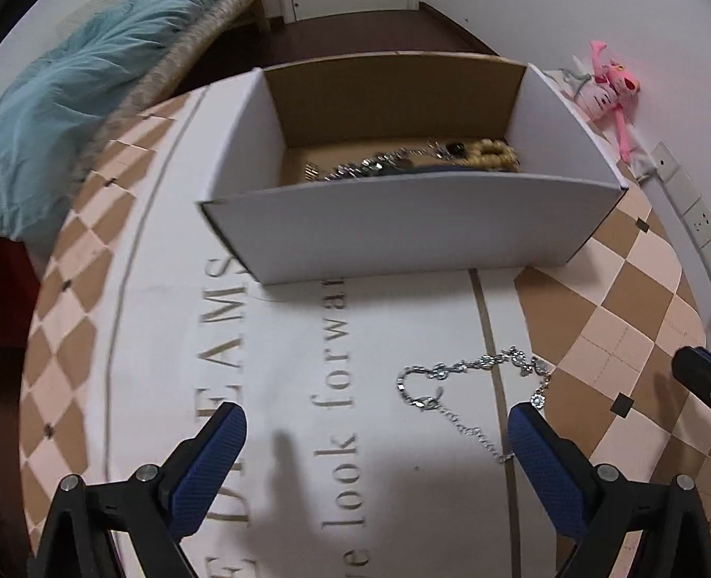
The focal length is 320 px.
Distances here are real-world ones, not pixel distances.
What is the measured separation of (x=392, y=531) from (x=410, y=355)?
0.084 meters

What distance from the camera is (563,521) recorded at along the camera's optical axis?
0.054 metres

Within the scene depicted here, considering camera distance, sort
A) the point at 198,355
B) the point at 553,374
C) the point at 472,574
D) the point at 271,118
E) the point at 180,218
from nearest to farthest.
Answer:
1. the point at 472,574
2. the point at 553,374
3. the point at 198,355
4. the point at 271,118
5. the point at 180,218

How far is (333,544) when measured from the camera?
0.111 m

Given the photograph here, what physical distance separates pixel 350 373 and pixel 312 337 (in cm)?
2.6

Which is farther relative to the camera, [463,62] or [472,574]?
[463,62]

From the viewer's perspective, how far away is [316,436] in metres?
0.136

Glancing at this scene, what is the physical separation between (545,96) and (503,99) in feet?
0.134

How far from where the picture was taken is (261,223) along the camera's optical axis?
0.403 feet

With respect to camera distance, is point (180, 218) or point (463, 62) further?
point (180, 218)

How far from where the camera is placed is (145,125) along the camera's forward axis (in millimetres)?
294

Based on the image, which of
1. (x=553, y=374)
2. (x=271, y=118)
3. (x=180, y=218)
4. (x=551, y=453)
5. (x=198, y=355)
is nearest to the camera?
(x=551, y=453)

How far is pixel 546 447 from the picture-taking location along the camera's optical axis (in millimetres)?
73

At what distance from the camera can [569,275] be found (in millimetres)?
160

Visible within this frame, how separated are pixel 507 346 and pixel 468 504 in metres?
0.080

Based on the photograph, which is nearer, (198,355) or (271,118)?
(198,355)

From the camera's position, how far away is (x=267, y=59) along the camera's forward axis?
4.278 ft

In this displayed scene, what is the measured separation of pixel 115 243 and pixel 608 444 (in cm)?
36.1

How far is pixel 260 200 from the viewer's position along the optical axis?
110 millimetres

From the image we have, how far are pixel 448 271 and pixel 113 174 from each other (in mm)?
341

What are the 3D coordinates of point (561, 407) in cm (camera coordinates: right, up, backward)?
(10.3, -5.8, -12.8)

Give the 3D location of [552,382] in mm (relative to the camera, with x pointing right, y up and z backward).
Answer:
(99, -46, -135)

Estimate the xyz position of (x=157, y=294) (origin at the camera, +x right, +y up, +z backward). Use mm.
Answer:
(-128, -1, -179)
